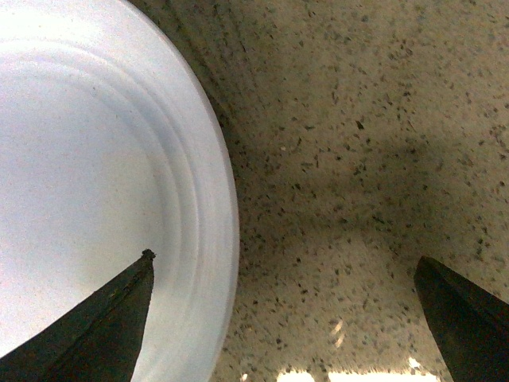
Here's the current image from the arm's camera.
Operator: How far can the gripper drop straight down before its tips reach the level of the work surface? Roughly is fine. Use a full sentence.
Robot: To bring its tips level with the work surface, the hand must descend 0.03 m.
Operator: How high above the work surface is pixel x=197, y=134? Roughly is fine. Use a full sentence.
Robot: Measured up from the work surface, pixel x=197, y=134 is at 0.02 m.
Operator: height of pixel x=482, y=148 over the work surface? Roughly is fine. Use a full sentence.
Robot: Measured up from the work surface, pixel x=482, y=148 is at 0.00 m.
